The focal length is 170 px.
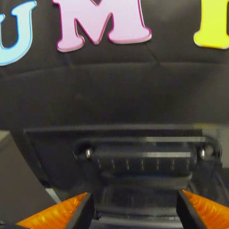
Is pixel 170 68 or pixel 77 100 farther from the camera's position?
pixel 77 100

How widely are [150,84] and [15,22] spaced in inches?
27.31

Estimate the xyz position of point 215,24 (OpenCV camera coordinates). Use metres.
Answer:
(0.366, -0.411, 0.494)

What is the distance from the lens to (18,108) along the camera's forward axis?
0.77 metres

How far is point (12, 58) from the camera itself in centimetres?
65.6

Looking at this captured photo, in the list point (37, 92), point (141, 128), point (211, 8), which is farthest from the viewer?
point (37, 92)

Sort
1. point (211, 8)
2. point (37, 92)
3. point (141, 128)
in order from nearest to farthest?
point (141, 128), point (211, 8), point (37, 92)

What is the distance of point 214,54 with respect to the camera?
0.55 meters

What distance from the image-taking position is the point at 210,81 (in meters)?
0.61

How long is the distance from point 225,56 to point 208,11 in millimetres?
223

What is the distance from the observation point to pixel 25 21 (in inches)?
22.51

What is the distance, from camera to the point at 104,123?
2.495 ft

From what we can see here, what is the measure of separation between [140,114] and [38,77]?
482mm

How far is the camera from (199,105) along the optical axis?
664 mm

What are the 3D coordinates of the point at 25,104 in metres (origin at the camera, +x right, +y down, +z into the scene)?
(-0.432, -0.059, 0.759)

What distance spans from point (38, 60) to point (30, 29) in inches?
6.63

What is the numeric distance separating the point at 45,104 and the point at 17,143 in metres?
0.37

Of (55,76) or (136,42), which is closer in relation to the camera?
(136,42)

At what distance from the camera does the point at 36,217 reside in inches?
3.41

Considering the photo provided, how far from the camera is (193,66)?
59.2cm

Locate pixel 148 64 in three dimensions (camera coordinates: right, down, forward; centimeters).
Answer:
(12.0, -21.8, 61.4)

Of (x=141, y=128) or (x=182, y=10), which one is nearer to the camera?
(x=141, y=128)

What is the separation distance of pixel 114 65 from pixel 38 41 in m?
0.35
